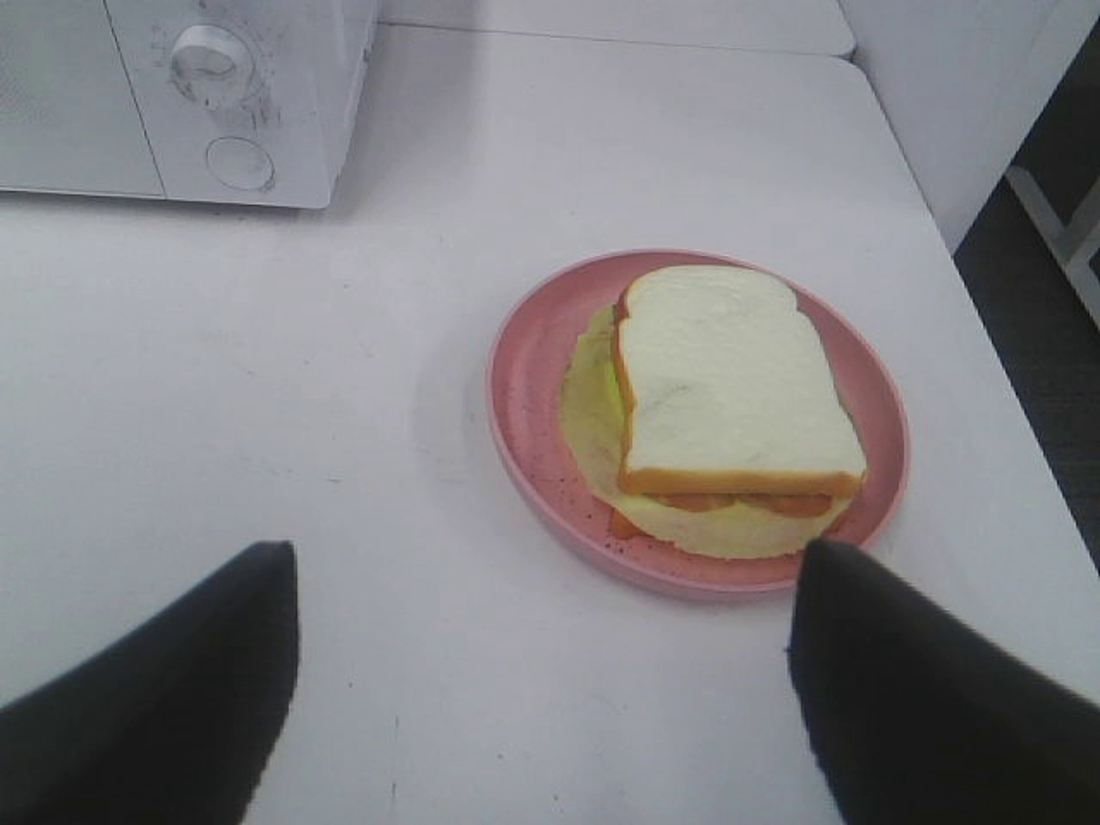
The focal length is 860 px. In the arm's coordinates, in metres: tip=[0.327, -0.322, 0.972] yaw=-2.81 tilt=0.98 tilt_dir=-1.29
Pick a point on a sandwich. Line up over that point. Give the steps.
Sandwich: at (733, 389)
Where the gripper would land: below the picture
Gap right in the picture: about 0.105 m
Gap up in the picture: about 0.180 m
Picture right, in the arm's axes = (cos(yaw), sin(yaw)) = (cos(-2.81), sin(-2.81)) = (-0.946, -0.326)
Picture up, in the arm's axes = (-sin(yaw), cos(yaw)) = (0.326, -0.946)
Move = gap right * picture right + gap up * picture up = 0.105 * (-0.946, -0.326) + 0.180 * (0.326, -0.946) = (-0.041, -0.205) m
Goal = tip + move = (0.327, -0.322) + (-0.041, -0.205) = (0.286, -0.527) m
Length of the move = sqrt((-0.041)^2 + (-0.205)^2) = 0.209 m
Already lined up (within 0.02 m)? 0.209 >= 0.02, so no
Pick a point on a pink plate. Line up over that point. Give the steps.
Pink plate: at (535, 415)
Where the gripper would land: below the picture
Gap right in the picture: about 0.017 m
Gap up in the picture: about 0.189 m
Picture right, in the arm's axes = (cos(yaw), sin(yaw)) = (cos(-2.81), sin(-2.81)) = (-0.946, -0.326)
Picture up, in the arm's axes = (-sin(yaw), cos(yaw)) = (0.326, -0.946)
Move = gap right * picture right + gap up * picture up = 0.017 * (-0.946, -0.326) + 0.189 * (0.326, -0.946) = (0.046, -0.184) m
Goal = tip + move = (0.327, -0.322) + (0.046, -0.184) = (0.373, -0.506) m
Length of the move = sqrt(0.046^2 + (-0.184)^2) = 0.190 m
Already lined up (within 0.02 m)? 0.190 >= 0.02, so no
